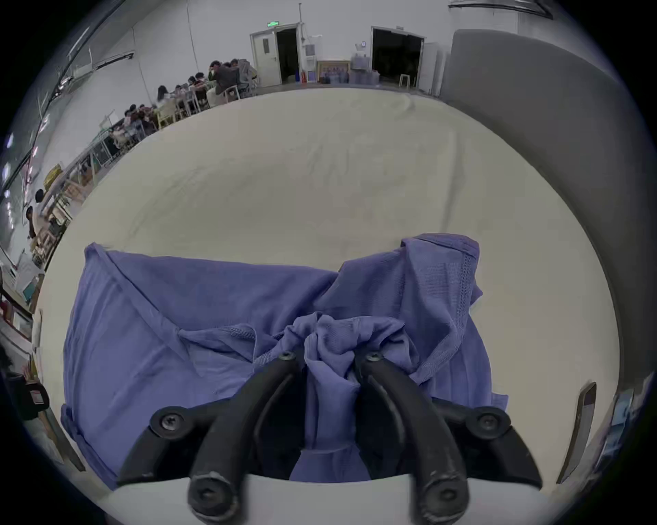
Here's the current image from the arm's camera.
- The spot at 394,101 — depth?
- Close to 20.6 in.
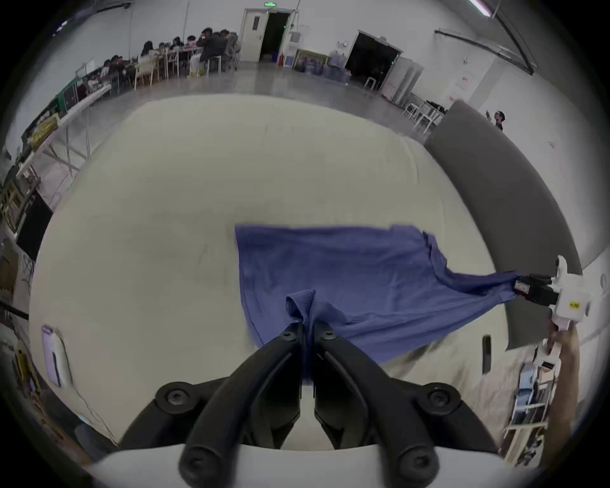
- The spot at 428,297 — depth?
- Close to 11.8 in.
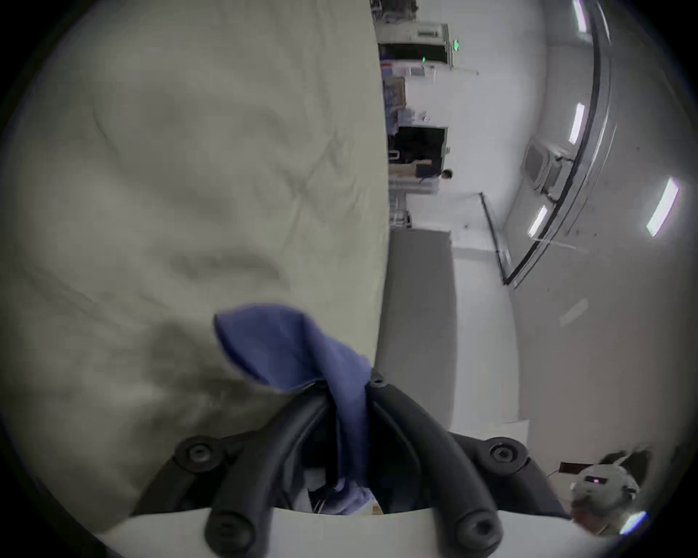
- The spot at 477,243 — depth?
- Close to 290.8 in.
